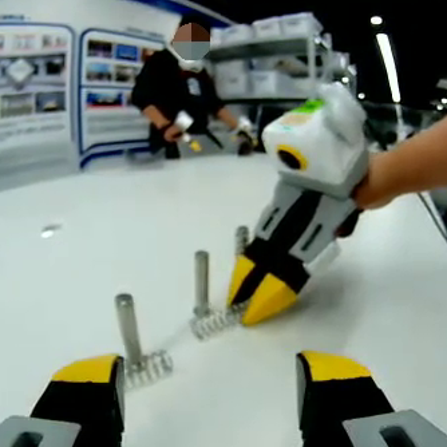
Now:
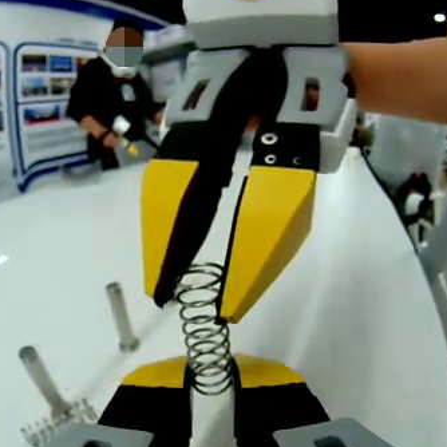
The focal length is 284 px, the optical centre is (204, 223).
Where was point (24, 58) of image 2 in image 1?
[90, 43]
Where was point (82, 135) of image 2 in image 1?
[144, 123]
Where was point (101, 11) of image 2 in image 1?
[167, 4]
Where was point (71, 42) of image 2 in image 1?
[137, 32]
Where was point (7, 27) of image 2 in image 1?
[73, 12]
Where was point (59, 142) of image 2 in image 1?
[120, 127]
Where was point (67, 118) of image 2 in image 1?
[130, 105]
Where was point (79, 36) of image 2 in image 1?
[146, 27]
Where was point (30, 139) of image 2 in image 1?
[90, 122]
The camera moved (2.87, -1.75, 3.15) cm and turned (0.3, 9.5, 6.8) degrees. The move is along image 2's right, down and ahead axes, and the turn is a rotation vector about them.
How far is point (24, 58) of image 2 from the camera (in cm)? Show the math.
In image 1: (90, 43)
Lens distortion: too large to triangulate
Depth by eye: about 166.3 cm
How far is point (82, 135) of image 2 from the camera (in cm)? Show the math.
In image 1: (144, 123)
Lens distortion: too large to triangulate
Depth by eye: about 234.1 cm
